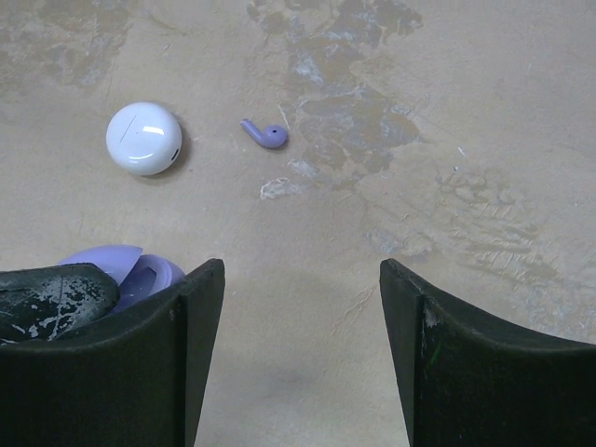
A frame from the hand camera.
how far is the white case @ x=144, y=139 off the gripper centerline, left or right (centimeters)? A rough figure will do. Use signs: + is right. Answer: -10
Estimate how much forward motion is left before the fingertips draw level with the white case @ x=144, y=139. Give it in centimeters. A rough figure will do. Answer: 11
